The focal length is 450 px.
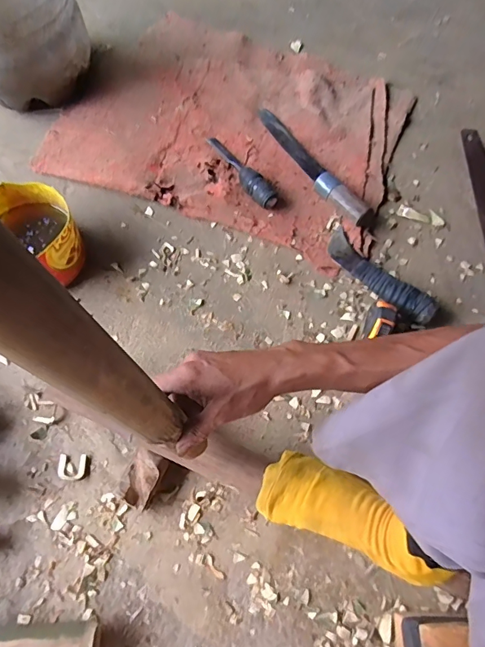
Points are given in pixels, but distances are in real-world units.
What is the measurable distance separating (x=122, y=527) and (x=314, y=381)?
1.161ft

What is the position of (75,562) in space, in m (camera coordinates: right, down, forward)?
(-0.204, 0.292, 0.545)

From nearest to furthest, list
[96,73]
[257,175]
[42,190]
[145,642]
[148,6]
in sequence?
[145,642] < [42,190] < [257,175] < [96,73] < [148,6]

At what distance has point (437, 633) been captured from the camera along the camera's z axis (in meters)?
0.44

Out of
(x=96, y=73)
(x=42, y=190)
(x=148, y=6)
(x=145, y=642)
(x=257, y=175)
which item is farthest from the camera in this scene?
(x=148, y=6)

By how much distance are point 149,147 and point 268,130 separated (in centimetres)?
21.7

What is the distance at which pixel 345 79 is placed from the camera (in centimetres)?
87.5

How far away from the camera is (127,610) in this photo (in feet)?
1.74

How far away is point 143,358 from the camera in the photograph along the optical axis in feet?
2.08

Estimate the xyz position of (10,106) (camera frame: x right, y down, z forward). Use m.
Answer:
(-0.418, -0.390, 0.789)

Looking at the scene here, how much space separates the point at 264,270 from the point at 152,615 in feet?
1.60

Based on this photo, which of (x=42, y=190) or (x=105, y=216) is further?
(x=105, y=216)

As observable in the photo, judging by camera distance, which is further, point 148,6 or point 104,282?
point 148,6

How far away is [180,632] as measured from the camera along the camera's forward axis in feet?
1.72

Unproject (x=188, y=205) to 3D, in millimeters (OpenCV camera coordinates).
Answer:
(-90, -198, 741)

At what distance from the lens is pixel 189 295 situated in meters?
0.69

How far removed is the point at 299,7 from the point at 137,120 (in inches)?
17.84

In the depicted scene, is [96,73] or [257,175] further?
[96,73]

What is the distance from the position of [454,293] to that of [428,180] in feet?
0.73

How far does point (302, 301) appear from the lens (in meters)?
0.69

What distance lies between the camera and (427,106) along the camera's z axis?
0.84m

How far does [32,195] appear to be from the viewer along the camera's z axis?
670 millimetres

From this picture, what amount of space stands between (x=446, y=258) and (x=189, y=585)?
60.2 centimetres
